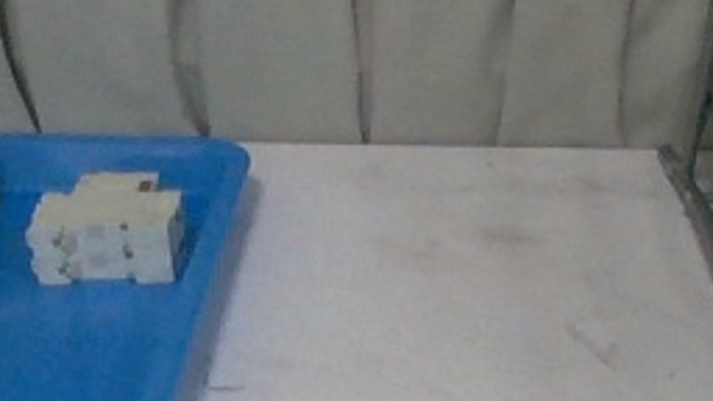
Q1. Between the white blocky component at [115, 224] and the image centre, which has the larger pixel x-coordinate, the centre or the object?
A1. the centre

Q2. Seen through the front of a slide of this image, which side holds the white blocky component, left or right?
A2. left

